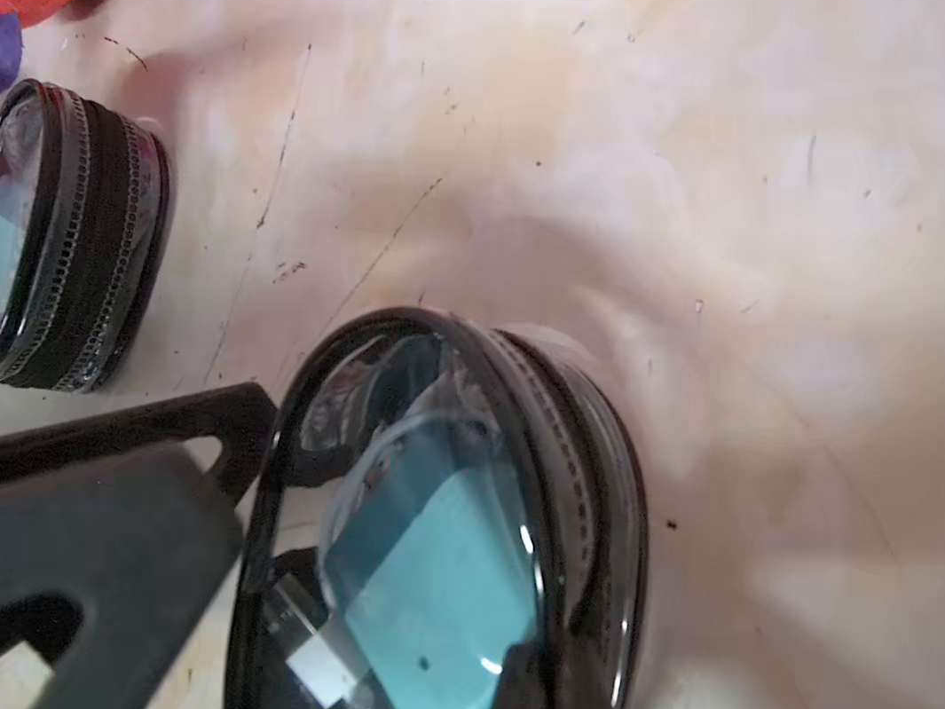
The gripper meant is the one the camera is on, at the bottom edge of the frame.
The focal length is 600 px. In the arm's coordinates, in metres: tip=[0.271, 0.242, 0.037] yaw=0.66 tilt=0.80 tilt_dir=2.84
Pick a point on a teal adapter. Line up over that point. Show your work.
Teal adapter: at (437, 597)
Where the gripper would land: (603, 658)
Error right in the image ≈ -0.023 m
Error up in the image ≈ 0.011 m
Image right, in the arm's axes = (cos(yaw), sin(yaw)) = (cos(0.66), sin(0.66)) = (0.790, 0.613)
Image up, in the arm's axes = (-sin(yaw), cos(yaw)) = (-0.613, 0.790)
Move = error right × image right + error up × image up = -0.023 × (0.790, 0.613) + 0.011 × (-0.613, 0.790) = (-0.025, -0.005) m
New position = tip + move = (0.271, 0.242) + (-0.025, -0.005) = (0.246, 0.237) m
Distance to move = √((-0.025)² + (-0.005)²) = 0.025 m
Lined up before the move (within 0.02 m)? 0.025 ≥ 0.02, so no
